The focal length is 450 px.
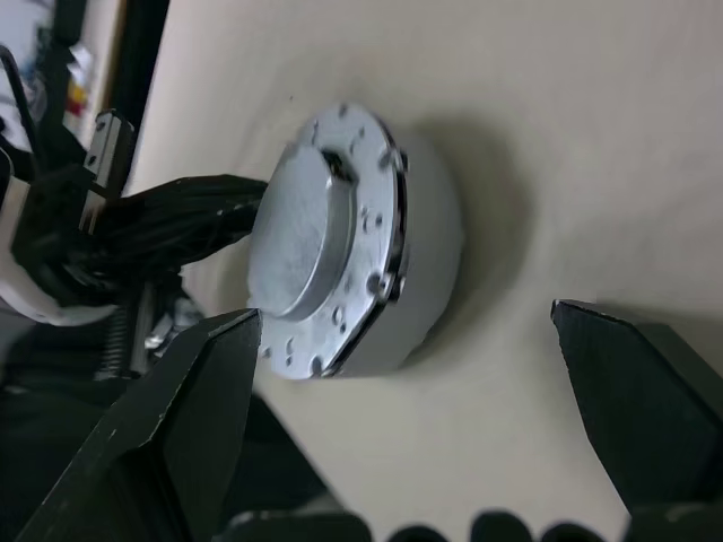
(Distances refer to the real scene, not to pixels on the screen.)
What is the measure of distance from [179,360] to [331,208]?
0.219 feet

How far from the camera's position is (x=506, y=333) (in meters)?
0.120

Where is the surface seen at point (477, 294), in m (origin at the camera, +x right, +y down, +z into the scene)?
(0.036, 0.006, 0.130)

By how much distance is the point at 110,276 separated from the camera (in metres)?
0.191

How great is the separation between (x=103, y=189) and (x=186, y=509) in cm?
17.5

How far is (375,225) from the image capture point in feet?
0.385

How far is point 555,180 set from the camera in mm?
116

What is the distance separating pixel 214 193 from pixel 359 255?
0.089 metres

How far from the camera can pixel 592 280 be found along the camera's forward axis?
0.105 metres

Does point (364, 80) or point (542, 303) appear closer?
point (542, 303)

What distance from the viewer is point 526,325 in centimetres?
11.6

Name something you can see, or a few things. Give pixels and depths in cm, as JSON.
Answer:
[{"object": "motor housing", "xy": [424, 265], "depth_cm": 12.0}]

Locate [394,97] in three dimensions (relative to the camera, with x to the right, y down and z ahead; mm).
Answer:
(16, -70, 178)

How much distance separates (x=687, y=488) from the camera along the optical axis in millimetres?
63

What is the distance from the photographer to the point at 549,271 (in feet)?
0.371

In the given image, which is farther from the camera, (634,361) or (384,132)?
(384,132)

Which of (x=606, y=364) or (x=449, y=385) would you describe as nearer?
(x=606, y=364)

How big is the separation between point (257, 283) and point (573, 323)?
103 millimetres
